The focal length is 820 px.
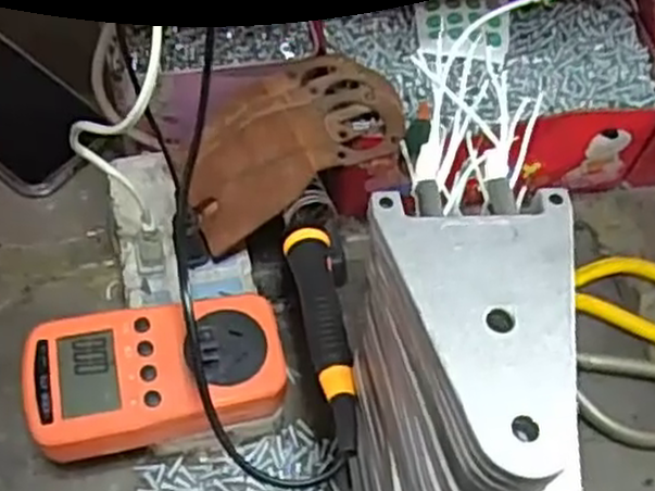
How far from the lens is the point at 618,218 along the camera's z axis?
0.57 metres

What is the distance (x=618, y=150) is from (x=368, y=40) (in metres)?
0.17

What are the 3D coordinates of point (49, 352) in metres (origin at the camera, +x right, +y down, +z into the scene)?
(-0.139, 0.054, 0.407)

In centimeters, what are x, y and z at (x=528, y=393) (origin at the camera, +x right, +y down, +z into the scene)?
(6.0, 4.4, 24.9)

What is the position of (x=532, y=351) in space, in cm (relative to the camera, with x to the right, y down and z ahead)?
(6.3, 3.3, 25.7)

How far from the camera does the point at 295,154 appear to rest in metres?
0.46

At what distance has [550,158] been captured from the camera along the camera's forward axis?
53.1cm

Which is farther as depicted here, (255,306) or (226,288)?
(226,288)

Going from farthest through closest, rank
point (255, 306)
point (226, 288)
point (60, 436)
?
point (226, 288) → point (255, 306) → point (60, 436)

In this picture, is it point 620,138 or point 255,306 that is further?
point 620,138

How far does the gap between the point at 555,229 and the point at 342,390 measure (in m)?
0.14

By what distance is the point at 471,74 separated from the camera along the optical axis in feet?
1.71

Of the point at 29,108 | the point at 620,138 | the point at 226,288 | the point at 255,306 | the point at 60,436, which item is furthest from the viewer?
the point at 29,108

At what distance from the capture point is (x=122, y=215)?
48.7cm

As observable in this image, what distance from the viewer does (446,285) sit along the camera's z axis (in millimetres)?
269

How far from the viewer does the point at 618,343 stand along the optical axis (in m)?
0.52

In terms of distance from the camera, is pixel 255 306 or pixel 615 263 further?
pixel 615 263

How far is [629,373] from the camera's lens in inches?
19.46

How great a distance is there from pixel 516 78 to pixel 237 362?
0.843 feet

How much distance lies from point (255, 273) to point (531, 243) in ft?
0.82

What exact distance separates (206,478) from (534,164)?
282 mm

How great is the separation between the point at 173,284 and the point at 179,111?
0.372ft

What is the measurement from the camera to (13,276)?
498 mm
